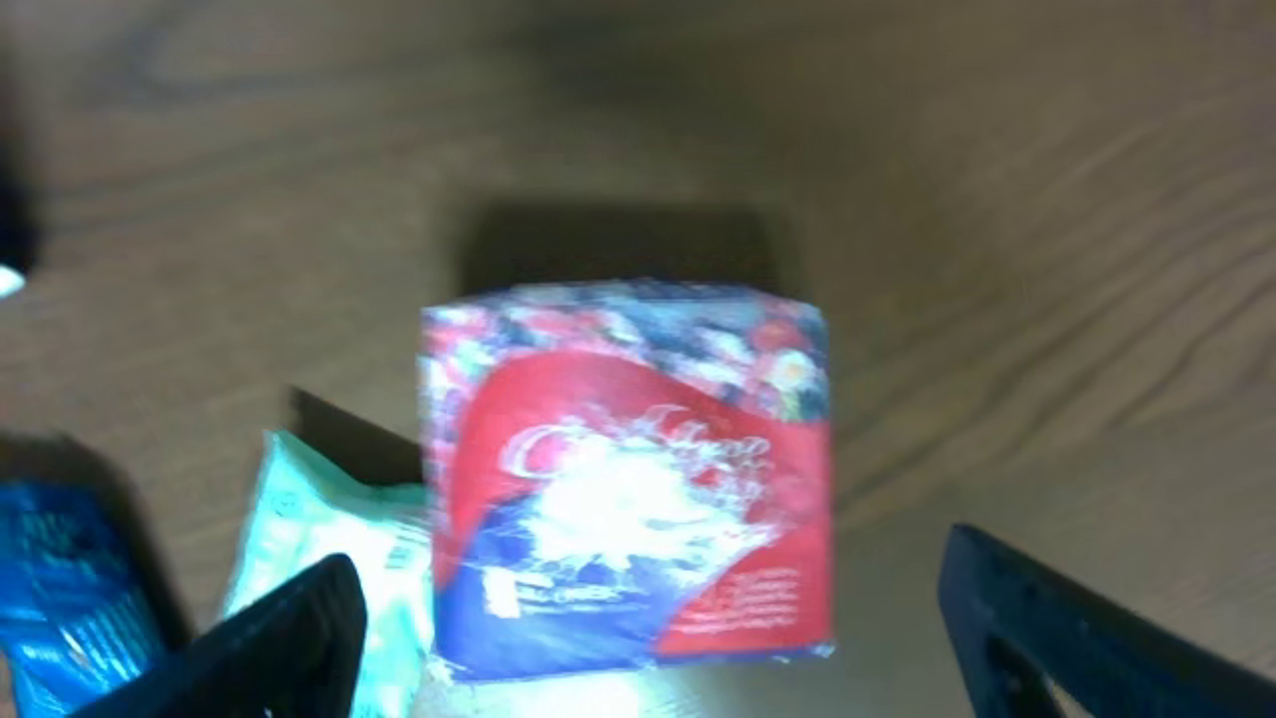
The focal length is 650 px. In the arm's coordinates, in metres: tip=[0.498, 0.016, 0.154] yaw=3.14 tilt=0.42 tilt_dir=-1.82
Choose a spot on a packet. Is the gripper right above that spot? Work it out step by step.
Packet: pixel (627, 397)
Spot straight below the gripper: (601, 484)
Offset right in the image ~ 0.007 m
Offset up in the image ~ 0.022 m
Image right, in the arm's axes = (cos(yaw), sin(yaw)) = (cos(3.14), sin(3.14)) = (-1.000, 0.002)
Image up, in the arm's axes = (-sin(yaw), cos(yaw)) = (-0.002, -1.000)
Move = offset right * image right + offset up * image up = 0.007 * (-1.000, 0.002) + 0.022 * (-0.002, -1.000) = (-0.007, -0.022) m
Target = tip + move = (0.498, 0.016) + (-0.007, -0.022) = (0.491, -0.006) m
Length of the move = sqrt((-0.007)**2 + (-0.022)**2) = 0.023 m
Lined up (within 0.02 m)? 0.023 >= 0.02, so no
